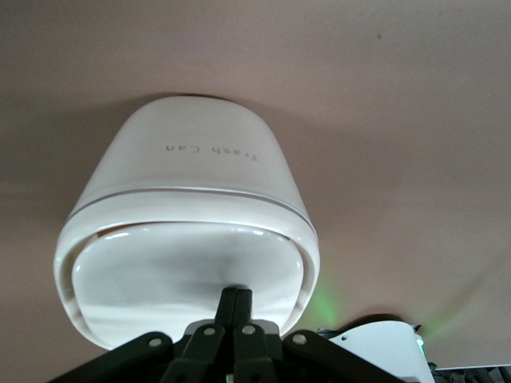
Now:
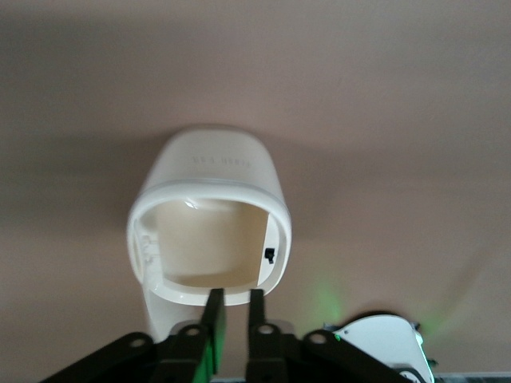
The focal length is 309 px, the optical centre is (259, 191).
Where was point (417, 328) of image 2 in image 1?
[417, 329]
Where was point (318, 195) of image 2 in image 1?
[330, 192]
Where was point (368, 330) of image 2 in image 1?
[367, 336]
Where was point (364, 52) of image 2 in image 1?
out of view
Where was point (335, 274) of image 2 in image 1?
[338, 278]
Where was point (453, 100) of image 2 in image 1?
out of view
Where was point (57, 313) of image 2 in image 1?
out of view
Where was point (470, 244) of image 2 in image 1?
[494, 247]
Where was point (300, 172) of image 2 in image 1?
[312, 163]
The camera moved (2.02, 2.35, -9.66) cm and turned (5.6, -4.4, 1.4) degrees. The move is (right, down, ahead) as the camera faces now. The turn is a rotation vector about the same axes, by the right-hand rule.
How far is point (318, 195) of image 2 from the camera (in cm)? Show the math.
Same point in image 1: (330, 192)
Lens distortion: small
Corrected for the turn = (330, 192) rotated by (-5.6, 4.4, -1.4) degrees = (356, 221)
Disparity in x = 356 − 318 = 38 px
Pixels from centre = 356 − 259 = 97 px
Depth = (focal length × move right − pixels from centre × move ahead) ÷ disparity = (309 × 2.02 − 97 × (-9.66)) ÷ 38 = (624.18 − (-937.02)) ÷ 38 = 1561.2 ÷ 38 = 41.1 cm
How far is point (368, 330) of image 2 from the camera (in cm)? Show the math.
Same point in image 1: (367, 336)
Lens distortion: small
Corrected for the turn = (367, 336) rotated by (-5.6, 4.4, -1.4) degrees = (405, 377)
Disparity in y = 377 − 330 = 47 px
Pixels from centre = 377 − 191 = 186 px
Depth = (focal length × move down − pixels from centre × move ahead) ÷ disparity = (309 × 2.35 − 186 × (-9.66)) ÷ 47 = (726.15 − (-1796.76)) ÷ 47 = 2522.91 ÷ 47 = 53.7 cm
